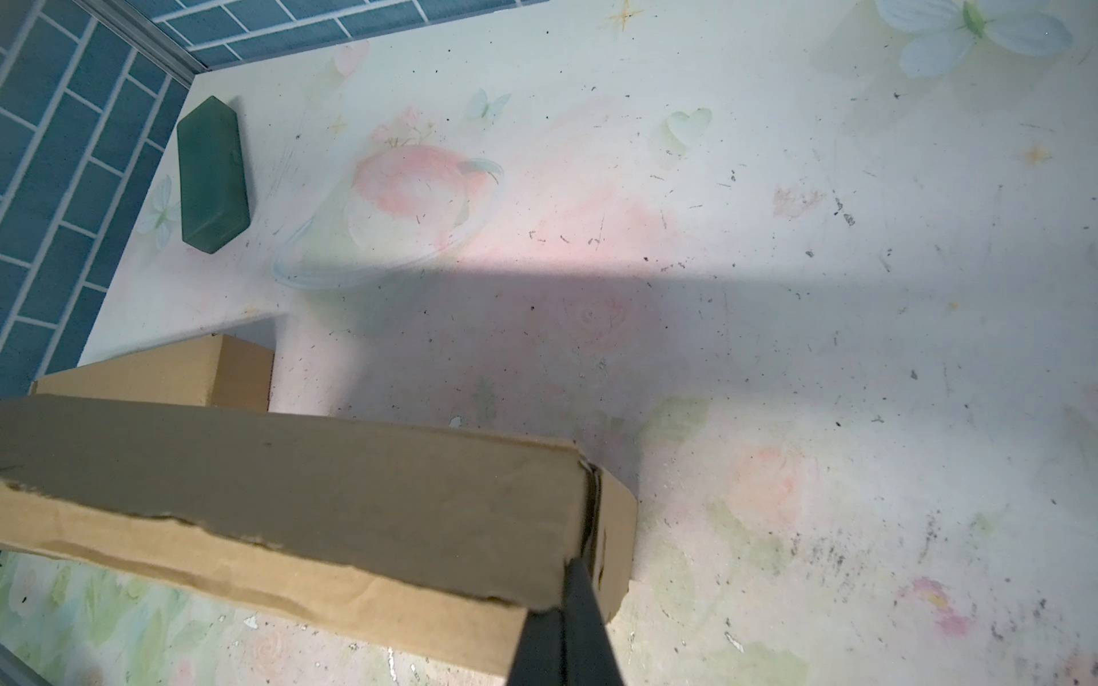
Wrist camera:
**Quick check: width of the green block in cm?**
7.7

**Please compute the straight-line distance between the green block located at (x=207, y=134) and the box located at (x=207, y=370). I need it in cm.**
32.3

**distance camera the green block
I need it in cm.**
47.4

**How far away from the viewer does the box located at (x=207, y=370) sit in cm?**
33.7

